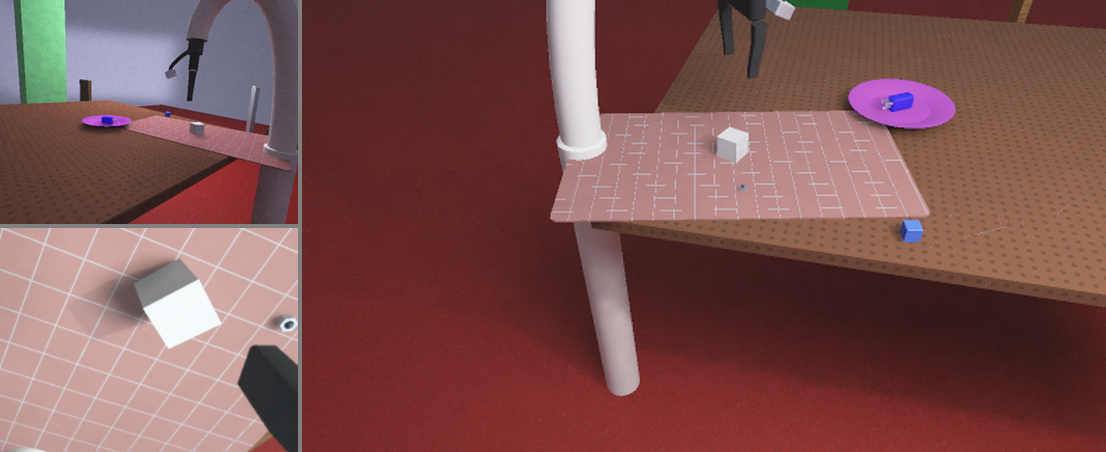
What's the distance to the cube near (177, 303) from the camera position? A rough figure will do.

0.21 metres, roughly.

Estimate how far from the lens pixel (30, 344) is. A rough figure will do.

About 0.25 metres.

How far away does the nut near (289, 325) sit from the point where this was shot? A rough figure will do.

That's 0.29 metres.

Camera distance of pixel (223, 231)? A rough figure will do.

That's 0.23 metres.

